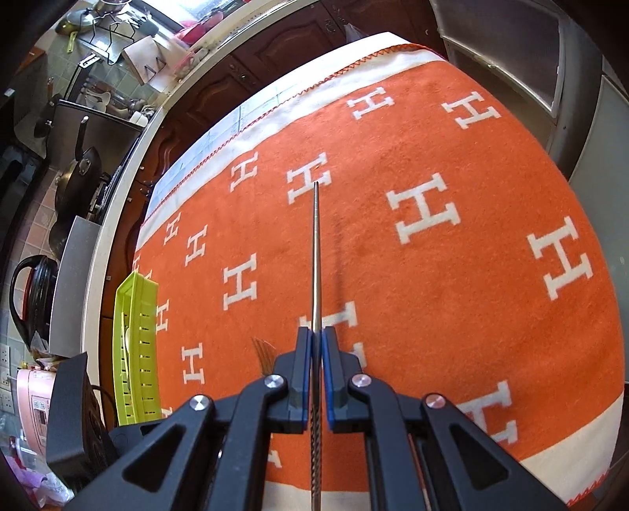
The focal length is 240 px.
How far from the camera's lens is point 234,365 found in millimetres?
201

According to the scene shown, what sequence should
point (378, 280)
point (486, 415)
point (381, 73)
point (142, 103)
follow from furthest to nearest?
point (142, 103)
point (381, 73)
point (378, 280)
point (486, 415)

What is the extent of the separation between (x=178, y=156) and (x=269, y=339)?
85.7 centimetres

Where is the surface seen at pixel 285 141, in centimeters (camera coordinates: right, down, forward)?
(-3.6, -15.4, 25.6)

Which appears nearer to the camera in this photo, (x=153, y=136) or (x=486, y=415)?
(x=486, y=415)

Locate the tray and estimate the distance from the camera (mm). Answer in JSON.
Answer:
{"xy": [135, 337], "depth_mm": 260}

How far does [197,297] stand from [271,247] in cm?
11.8

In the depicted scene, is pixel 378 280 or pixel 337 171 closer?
pixel 378 280

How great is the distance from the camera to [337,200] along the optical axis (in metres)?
0.19

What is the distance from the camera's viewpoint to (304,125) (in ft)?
0.82

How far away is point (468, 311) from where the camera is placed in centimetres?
12.2

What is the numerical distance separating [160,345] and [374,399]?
330 mm

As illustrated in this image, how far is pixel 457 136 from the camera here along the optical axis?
5.97 inches

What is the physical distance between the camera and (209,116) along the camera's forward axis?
0.77 meters

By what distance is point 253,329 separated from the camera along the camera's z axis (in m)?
0.20

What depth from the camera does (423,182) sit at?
15.9 cm

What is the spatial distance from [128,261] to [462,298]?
2.199ft

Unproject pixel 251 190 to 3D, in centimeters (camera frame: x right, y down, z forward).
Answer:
(-7.3, -9.2, 25.8)

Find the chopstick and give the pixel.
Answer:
(316, 256)
